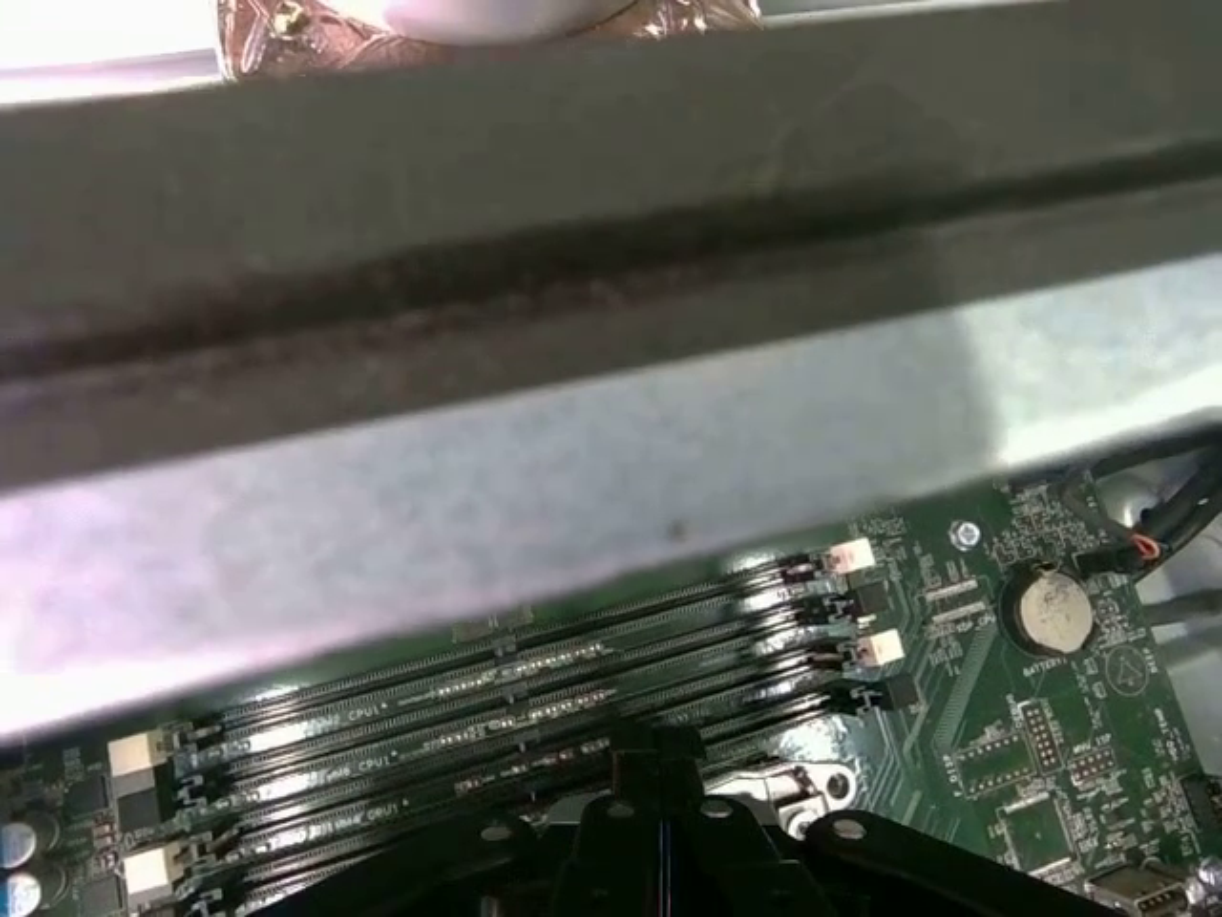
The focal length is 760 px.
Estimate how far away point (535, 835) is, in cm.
10.2
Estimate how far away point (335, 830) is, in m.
0.156
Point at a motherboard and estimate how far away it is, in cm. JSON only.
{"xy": [930, 654], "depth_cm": 18.7}
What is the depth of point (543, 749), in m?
0.166
